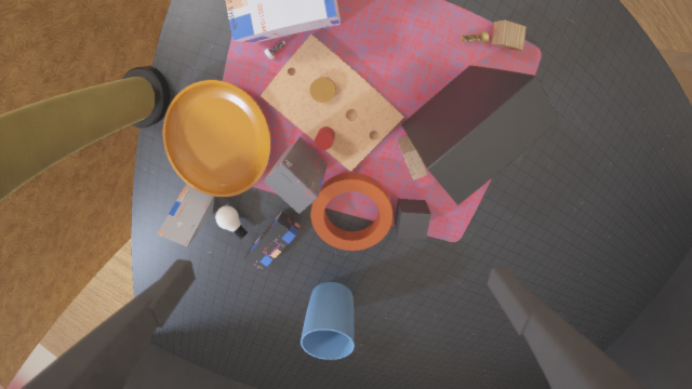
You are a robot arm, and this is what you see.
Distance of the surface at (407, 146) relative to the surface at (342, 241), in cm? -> 16.5 cm
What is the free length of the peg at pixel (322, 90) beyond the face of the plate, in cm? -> 0.9 cm
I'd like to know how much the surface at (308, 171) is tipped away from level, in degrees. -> 90°
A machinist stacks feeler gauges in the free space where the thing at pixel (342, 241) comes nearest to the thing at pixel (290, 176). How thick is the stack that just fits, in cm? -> 1.6 cm
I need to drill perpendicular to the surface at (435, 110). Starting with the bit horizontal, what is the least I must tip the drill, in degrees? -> 0°
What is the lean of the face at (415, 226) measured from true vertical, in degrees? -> 90°
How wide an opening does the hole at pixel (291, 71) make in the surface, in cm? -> 1.0 cm
